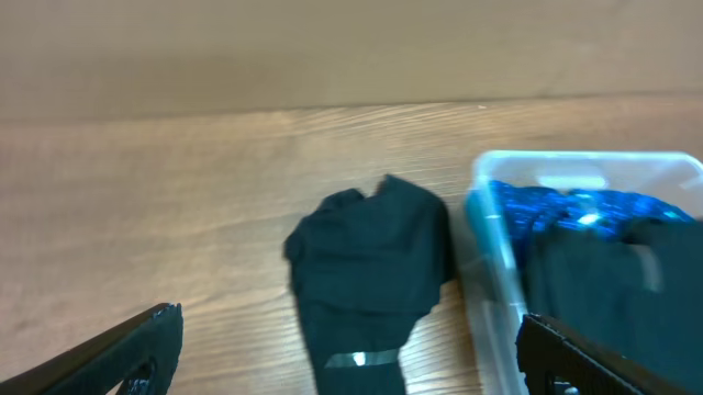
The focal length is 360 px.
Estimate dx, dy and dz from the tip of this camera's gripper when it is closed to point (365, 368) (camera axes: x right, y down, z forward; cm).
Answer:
(1.4, 14.5, 27.9)

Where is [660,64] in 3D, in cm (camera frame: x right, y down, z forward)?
(51.1, -22.4, 58.7)

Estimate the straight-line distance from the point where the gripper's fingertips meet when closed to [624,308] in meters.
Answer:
0.298

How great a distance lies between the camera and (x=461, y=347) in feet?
1.347

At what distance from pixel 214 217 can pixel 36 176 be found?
0.222 m

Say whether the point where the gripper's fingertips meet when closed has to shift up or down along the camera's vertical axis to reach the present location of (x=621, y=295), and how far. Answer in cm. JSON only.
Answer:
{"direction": "down", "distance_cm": 4.5}

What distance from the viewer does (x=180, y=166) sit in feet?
1.516

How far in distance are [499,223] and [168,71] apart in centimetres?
40.8

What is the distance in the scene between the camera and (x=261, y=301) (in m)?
0.404

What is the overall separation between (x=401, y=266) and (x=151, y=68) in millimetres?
373

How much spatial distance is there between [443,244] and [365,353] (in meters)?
0.162

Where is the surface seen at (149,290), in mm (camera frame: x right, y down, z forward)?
(-225, 102, 393)

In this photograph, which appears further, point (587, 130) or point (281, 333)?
point (587, 130)

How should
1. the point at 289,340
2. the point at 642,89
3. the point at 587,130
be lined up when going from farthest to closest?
the point at 642,89 → the point at 587,130 → the point at 289,340

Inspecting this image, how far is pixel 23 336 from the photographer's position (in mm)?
358

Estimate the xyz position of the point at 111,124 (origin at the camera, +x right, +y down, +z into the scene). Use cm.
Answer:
(-32.4, -10.0, 47.4)

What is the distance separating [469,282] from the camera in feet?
1.362

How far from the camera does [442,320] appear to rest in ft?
1.380

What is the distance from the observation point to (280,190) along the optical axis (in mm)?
466

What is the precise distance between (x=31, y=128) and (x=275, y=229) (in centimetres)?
34.5

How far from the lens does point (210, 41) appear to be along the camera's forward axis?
398mm

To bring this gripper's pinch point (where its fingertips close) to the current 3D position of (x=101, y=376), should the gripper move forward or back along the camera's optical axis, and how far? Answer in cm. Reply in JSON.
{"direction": "back", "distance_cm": 3.0}

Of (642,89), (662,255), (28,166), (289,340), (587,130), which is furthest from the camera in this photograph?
(642,89)

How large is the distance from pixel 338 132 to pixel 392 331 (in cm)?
28.2

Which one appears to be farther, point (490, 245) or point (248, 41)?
point (248, 41)

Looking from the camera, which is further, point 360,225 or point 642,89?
point 642,89

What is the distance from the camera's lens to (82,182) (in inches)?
17.11
